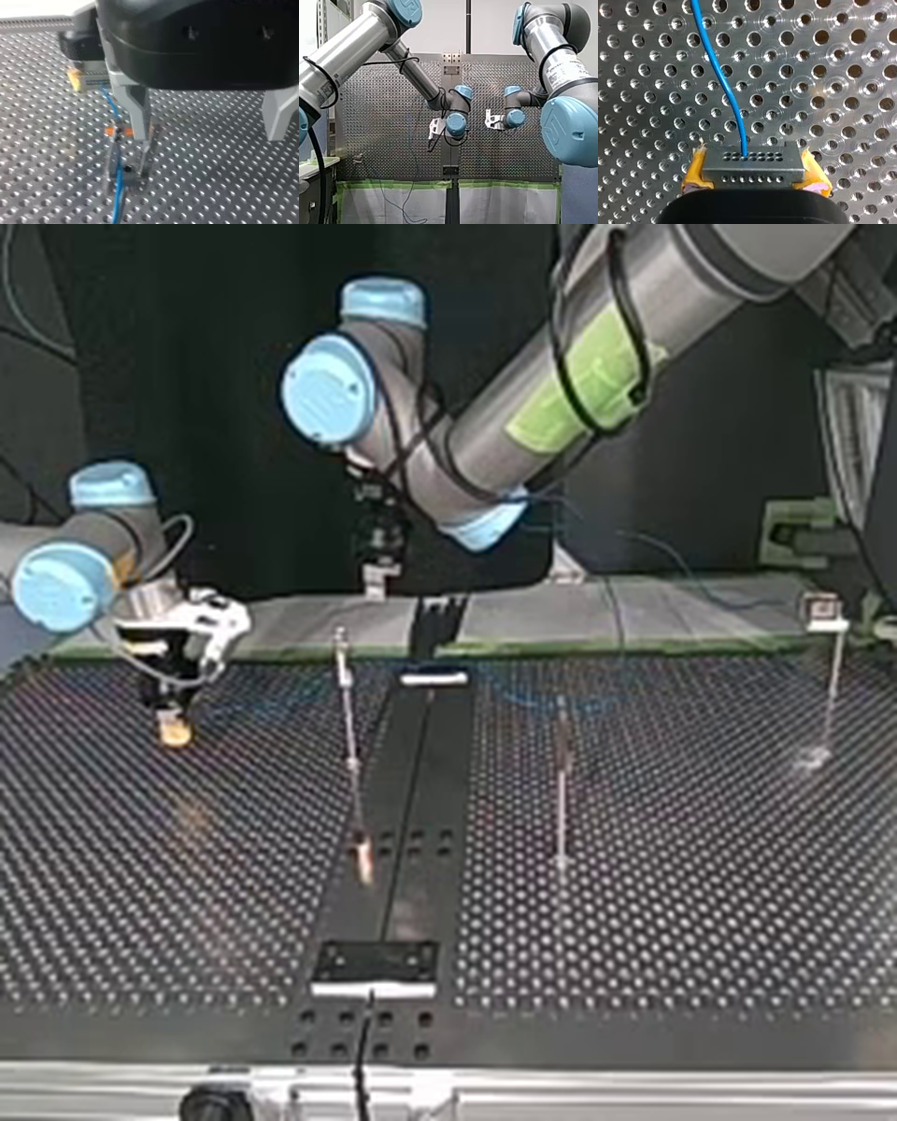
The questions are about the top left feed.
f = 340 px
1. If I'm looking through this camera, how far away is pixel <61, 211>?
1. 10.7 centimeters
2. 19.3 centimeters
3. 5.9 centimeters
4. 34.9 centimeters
4.
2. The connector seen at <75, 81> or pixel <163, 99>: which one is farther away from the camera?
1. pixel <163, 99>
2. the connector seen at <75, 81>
1.
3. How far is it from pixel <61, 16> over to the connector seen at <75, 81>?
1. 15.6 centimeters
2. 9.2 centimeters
1.
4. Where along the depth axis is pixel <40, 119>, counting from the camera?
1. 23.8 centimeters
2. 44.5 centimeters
2.
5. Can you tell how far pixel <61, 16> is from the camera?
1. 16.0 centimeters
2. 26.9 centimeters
2.
